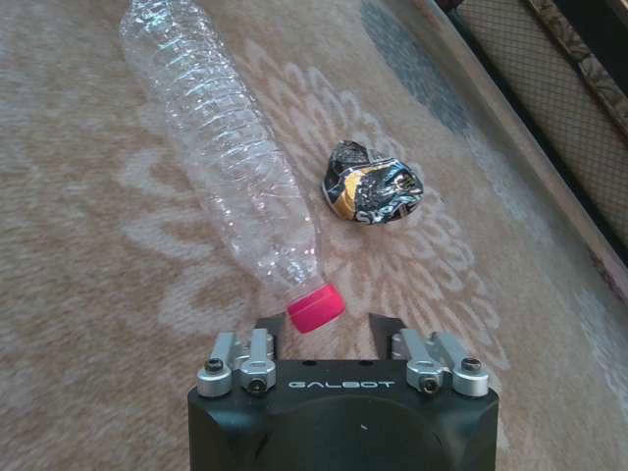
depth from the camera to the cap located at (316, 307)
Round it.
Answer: 20 cm
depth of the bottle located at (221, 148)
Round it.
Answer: 21 cm
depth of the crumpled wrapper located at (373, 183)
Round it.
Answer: 35 cm
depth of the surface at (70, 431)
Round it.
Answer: 15 cm
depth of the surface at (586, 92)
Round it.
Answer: 151 cm
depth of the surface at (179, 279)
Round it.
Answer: 21 cm
